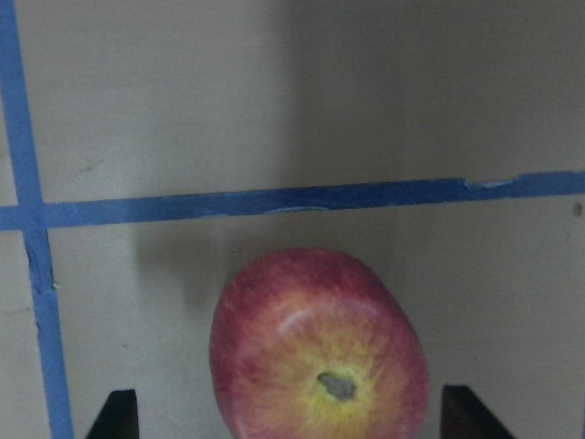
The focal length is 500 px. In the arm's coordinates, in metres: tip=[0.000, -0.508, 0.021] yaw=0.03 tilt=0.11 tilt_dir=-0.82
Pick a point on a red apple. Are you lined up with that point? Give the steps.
Red apple: at (317, 362)
Where the gripper would land: (286, 398)
Error right in the image ~ 0.008 m
Error up in the image ~ 0.016 m
Image right, in the arm's axes = (cos(yaw), sin(yaw)) = (cos(0.03), sin(0.03)) = (1.000, 0.030)
Image up, in the arm's axes = (-sin(yaw), cos(yaw)) = (-0.030, 1.000)
Move = error right * image right + error up * image up = 0.008 * (1.000, 0.030) + 0.016 * (-0.030, 1.000) = (0.008, 0.016) m
Target = tip + move = (0.000, -0.508) + (0.008, 0.016) = (0.008, -0.492) m
Length of the move = sqrt(0.008**2 + 0.016**2) = 0.018 m
Lined up (within 0.02 m)? 0.018 < 0.02, so yes
